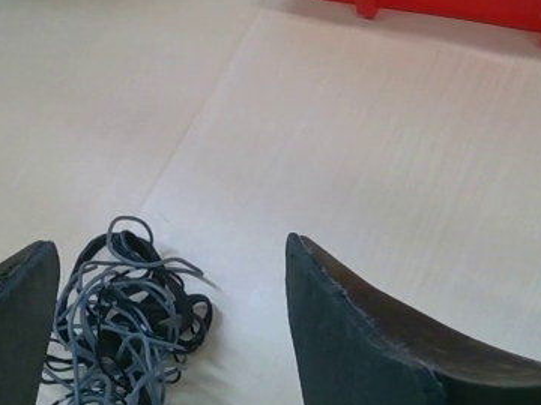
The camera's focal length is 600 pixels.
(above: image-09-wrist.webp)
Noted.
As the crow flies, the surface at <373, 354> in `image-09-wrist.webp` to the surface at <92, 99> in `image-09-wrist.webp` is 29.5 centimeters.
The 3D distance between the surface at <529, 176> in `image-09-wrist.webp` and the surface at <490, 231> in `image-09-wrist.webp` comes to 3.1 centimeters.
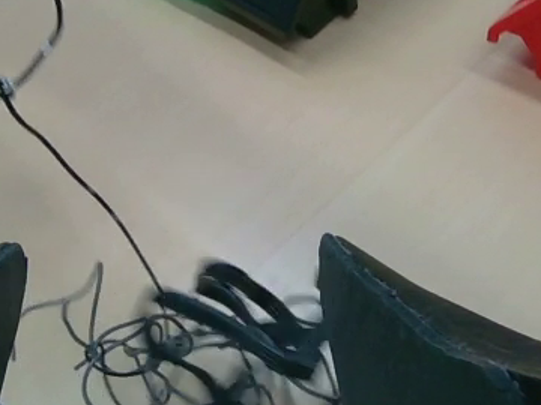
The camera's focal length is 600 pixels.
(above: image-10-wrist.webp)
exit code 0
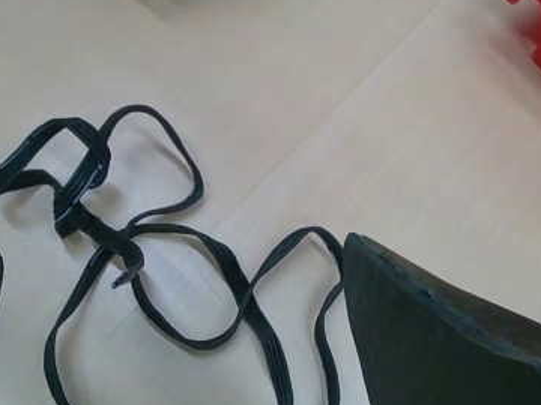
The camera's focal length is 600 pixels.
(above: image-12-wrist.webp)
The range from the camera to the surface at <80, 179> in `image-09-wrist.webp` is 31.8 centimeters.
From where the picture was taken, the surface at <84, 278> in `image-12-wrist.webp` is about 21.6 centimeters away.
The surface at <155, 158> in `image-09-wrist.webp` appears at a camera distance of 31.4 centimeters.
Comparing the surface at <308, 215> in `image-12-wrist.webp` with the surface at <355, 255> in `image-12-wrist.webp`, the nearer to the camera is the surface at <355, 255> in `image-12-wrist.webp`.
